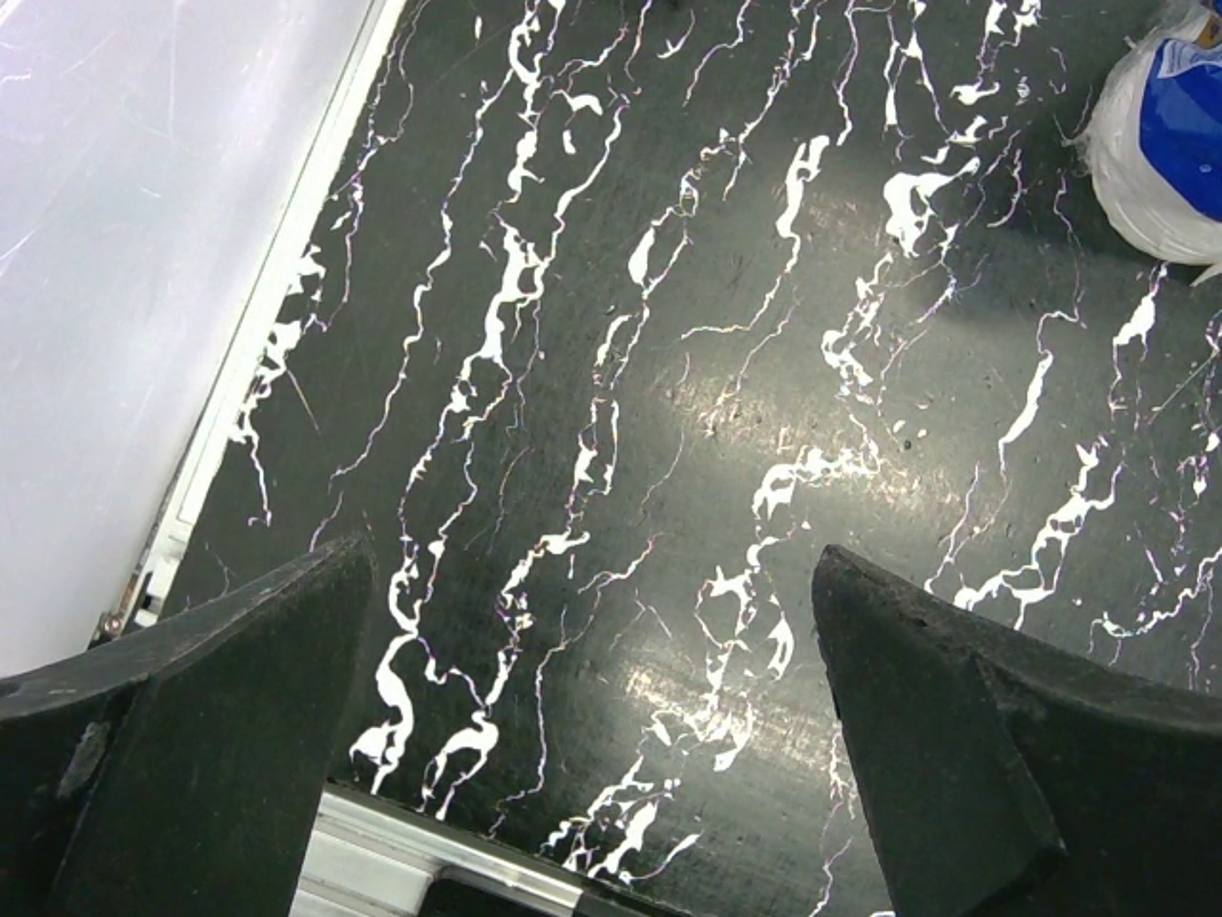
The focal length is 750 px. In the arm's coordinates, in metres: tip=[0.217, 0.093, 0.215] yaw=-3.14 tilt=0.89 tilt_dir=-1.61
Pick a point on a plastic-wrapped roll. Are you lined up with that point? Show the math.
Plastic-wrapped roll: at (1156, 123)
Where the gripper would land if it went straight down: (575, 510)
Gap right in the image ≈ 0.229 m
Gap up in the image ≈ 0.158 m
Image right, in the arm's axes = (cos(yaw), sin(yaw)) = (cos(-3.14), sin(-3.14)) = (-1.000, -0.002)
Image up, in the arm's axes = (-sin(yaw), cos(yaw)) = (0.002, -1.000)
Move = gap right * image right + gap up * image up = 0.229 * (-1.000, -0.002) + 0.158 * (0.002, -1.000) = (-0.229, -0.158) m
Target = tip + move = (0.217, 0.093) + (-0.229, -0.158) = (-0.012, -0.065) m
Length of the move = sqrt((-0.229)^2 + (-0.158)^2) = 0.278 m
Lined up (within 0.02 m)? 0.278 >= 0.02, so no
